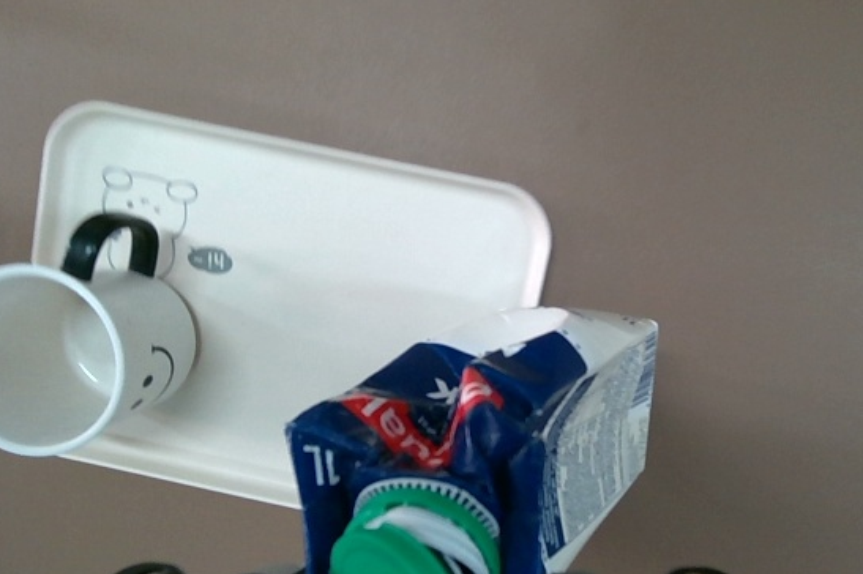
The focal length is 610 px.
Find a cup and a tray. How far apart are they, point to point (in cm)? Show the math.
Cup: at (70, 354), depth ≈ 35.7 cm
Tray: at (316, 259), depth ≈ 37.5 cm
Difference across the image ≈ 15.3 cm
Depth difference = 37.5 - 35.7 = 1.8 cm
Distance = √(difference across the image² + depth difference²) = √(15.3² + 1.8²) = 15.4 cm
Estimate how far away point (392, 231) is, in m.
0.371
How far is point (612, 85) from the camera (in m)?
0.360
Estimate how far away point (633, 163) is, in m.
0.364
